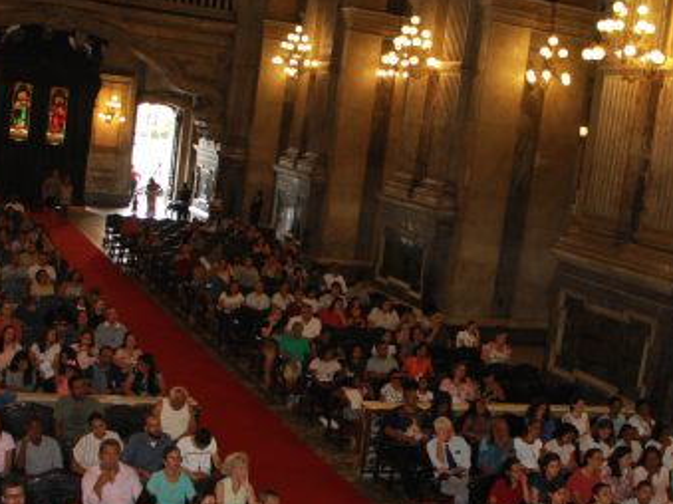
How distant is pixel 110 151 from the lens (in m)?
38.1

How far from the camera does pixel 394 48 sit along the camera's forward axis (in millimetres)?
24251

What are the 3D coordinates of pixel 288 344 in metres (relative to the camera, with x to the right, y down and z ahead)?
(-0.66, 1.29, 16.60)

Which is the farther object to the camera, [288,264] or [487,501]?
[288,264]

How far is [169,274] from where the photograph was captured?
2261 cm

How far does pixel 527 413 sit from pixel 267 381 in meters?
4.94

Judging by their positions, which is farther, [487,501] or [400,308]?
[400,308]

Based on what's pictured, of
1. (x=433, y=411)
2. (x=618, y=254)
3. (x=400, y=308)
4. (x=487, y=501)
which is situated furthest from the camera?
(x=400, y=308)

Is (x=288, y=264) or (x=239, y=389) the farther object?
(x=288, y=264)

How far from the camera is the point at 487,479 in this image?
37.0 feet

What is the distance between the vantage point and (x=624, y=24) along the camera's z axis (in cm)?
1589

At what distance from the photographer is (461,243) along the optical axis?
68.7 feet

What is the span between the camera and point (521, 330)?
21234 mm

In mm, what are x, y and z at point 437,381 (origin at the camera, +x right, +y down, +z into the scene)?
(1262, 1621, 14777)

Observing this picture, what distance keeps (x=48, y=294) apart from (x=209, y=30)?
17.9 metres

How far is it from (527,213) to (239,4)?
14.9 m

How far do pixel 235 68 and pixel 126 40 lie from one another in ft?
10.1

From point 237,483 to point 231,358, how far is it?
350 inches

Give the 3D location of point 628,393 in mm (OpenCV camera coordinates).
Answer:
(3893, 1894, 15774)

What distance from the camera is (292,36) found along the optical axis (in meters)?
29.1

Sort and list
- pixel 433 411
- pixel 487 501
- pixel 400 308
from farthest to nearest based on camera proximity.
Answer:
1. pixel 400 308
2. pixel 433 411
3. pixel 487 501

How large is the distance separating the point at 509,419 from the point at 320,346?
347 cm

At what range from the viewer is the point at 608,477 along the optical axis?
1165 centimetres
